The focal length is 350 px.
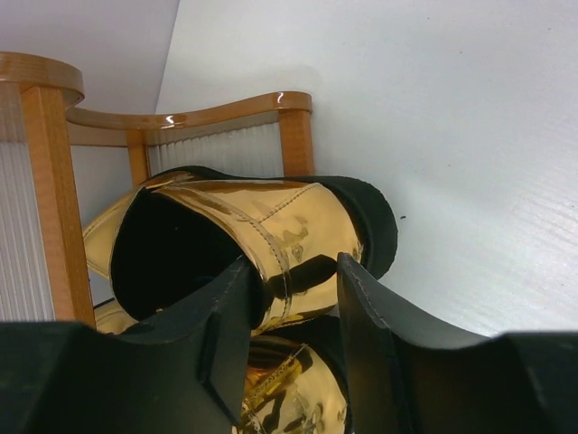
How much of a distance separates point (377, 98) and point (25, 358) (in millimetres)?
224

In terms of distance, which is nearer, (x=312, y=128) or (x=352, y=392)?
(x=352, y=392)

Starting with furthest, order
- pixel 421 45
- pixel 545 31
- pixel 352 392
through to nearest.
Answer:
pixel 421 45 → pixel 545 31 → pixel 352 392

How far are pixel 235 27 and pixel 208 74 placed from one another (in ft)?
0.142

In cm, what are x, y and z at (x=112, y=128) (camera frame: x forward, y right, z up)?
(23.5, -12.2, 6.0)

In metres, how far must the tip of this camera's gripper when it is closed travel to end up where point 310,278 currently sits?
0.009

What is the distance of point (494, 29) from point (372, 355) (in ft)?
0.638

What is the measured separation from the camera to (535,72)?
0.179 m

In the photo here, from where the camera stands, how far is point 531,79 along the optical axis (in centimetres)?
18.0

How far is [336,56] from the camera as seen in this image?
0.233 metres

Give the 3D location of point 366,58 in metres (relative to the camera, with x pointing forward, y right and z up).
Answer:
(0.223, 0.046, 0.101)

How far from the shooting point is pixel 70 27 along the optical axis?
0.802 feet

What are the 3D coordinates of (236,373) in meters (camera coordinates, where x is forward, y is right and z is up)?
(0.098, -0.016, -0.044)

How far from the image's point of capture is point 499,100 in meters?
0.189

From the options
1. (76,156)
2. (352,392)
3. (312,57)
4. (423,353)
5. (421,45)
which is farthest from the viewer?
(76,156)

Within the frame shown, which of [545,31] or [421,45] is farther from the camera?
[421,45]

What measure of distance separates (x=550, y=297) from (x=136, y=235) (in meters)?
0.230

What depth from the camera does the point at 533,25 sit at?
17.7 cm

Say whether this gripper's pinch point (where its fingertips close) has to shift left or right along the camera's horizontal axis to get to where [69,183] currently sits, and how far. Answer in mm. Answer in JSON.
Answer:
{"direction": "left", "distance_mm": 92}

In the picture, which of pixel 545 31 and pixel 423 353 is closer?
pixel 423 353

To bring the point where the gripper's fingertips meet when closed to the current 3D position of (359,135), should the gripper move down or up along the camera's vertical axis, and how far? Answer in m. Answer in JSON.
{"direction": "up", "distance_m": 0.073}

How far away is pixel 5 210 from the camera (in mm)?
244

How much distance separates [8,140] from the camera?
231 mm

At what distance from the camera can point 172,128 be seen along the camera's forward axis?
25.2cm

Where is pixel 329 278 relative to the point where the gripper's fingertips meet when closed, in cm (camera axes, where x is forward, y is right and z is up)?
(0.6, 1.5, -0.8)

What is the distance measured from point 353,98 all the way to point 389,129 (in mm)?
33

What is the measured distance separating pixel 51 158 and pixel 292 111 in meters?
0.138
